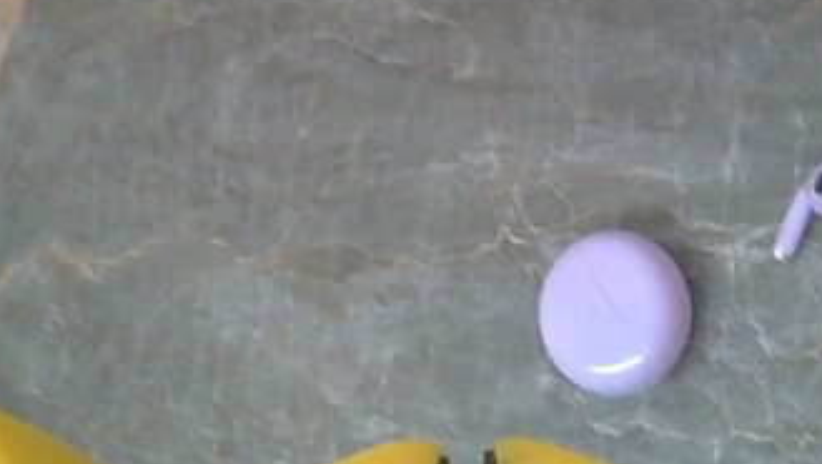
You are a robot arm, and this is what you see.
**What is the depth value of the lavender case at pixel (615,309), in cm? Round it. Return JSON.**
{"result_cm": 29}

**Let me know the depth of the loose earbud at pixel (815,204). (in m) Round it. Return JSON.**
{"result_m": 0.27}

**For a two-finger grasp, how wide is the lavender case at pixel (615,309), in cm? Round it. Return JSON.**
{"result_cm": 5}

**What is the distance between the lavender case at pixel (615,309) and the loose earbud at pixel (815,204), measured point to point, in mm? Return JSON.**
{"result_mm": 65}

